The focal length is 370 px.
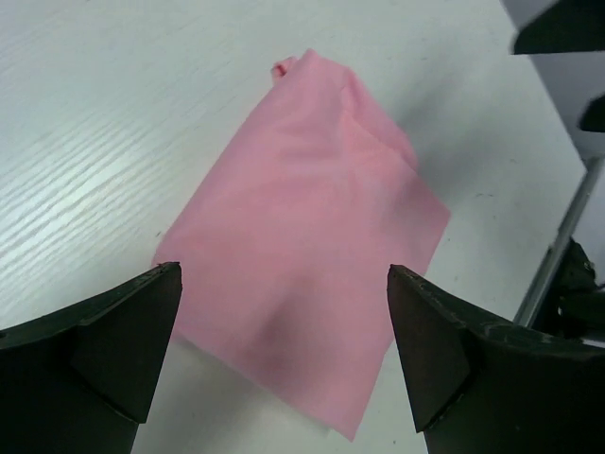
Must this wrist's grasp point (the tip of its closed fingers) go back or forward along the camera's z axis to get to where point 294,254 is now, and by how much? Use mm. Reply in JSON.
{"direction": "forward", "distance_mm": 124}

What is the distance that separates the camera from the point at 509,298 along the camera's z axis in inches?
17.09

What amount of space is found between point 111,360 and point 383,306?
25.0 cm

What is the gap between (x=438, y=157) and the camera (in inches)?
15.40

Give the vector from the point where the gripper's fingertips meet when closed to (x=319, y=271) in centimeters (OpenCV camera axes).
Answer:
(2.4, 1.5, 13.3)

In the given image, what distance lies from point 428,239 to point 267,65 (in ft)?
0.68

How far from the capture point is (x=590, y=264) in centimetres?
52.0

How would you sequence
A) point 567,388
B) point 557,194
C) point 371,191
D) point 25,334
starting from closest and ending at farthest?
point 567,388 < point 25,334 < point 371,191 < point 557,194

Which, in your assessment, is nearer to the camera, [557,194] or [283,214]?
[283,214]

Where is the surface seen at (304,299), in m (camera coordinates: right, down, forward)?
(0.007, 0.051, 0.274)

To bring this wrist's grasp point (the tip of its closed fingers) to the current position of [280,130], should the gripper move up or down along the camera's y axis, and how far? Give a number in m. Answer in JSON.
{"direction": "up", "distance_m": 0.090}

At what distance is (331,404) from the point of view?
0.28 meters

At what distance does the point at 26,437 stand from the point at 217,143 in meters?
0.23

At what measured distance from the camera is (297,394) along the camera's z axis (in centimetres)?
26.5

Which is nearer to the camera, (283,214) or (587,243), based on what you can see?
(283,214)

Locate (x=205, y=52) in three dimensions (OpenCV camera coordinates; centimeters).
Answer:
(-6.6, -13.1, 27.2)

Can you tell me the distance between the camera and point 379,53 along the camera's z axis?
0.36m

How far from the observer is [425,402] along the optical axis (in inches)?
4.14

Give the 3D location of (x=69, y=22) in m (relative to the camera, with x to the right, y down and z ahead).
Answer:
(-0.141, -0.130, 0.229)

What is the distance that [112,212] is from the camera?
23.2cm

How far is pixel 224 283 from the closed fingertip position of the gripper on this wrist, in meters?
0.11

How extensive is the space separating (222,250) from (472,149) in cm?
32.1

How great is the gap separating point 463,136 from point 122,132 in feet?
1.16

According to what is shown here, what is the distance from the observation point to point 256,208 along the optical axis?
0.26m

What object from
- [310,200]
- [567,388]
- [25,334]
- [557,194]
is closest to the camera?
[567,388]

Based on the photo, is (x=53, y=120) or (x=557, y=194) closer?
(x=53, y=120)

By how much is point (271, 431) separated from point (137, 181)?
7.94 inches
